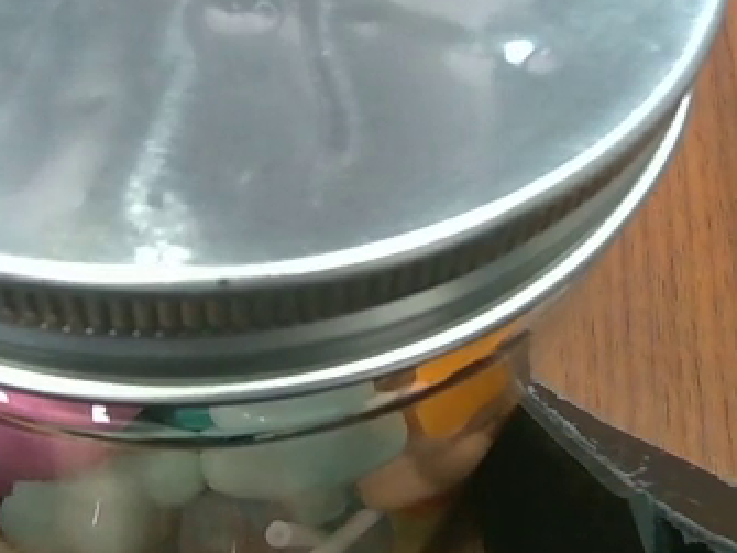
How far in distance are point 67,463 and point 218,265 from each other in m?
0.029

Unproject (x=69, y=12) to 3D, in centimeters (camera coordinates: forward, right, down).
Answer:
(5.5, -2.0, -1.8)

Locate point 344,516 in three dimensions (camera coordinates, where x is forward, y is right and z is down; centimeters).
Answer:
(8.4, -0.3, 2.3)

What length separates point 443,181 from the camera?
0.170 feet

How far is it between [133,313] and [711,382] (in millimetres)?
143

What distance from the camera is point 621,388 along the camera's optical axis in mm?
164

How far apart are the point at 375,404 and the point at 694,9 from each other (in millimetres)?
35

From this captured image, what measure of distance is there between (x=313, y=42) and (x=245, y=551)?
0.051 meters

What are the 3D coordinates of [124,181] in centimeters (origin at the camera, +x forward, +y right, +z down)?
(4.9, -1.4, -0.6)

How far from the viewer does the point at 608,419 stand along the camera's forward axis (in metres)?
0.160

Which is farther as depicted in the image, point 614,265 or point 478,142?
point 614,265

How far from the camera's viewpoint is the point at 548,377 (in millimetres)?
163

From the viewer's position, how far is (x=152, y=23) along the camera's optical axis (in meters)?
0.055

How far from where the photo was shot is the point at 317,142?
0.052m

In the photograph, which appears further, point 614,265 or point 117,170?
point 614,265

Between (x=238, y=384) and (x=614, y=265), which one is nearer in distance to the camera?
(x=238, y=384)

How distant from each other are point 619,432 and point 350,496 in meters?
0.046

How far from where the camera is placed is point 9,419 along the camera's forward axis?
0.060 metres

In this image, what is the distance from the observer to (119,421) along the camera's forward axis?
5.8cm

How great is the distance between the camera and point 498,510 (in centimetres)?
13.2

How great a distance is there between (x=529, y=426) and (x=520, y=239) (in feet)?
0.222
